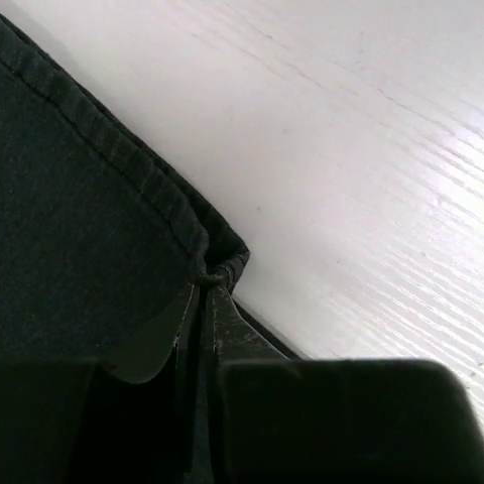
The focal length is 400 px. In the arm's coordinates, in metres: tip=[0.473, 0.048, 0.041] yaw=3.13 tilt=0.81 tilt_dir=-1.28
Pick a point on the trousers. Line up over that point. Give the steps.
Trousers: at (44, 202)
Going straight down, the gripper lands at: (218, 280)
Offset right in the image ~ -0.083 m
Offset up in the image ~ 0.034 m
Image right, in the arm's axes = (cos(yaw), sin(yaw)) = (cos(3.13), sin(3.13)) = (-1.000, 0.012)
Image up, in the arm's axes = (-sin(yaw), cos(yaw)) = (-0.012, -1.000)
Move = offset right * image right + offset up * image up = -0.083 * (-1.000, 0.012) + 0.034 * (-0.012, -1.000) = (0.083, -0.035) m
Target = tip + move = (0.473, 0.048) + (0.083, -0.035) = (0.556, 0.013) m
Length of the move = sqrt(0.083**2 + (-0.035)**2) = 0.090 m
Lined up before the move (within 0.02 m)? 0.090 >= 0.02, so no
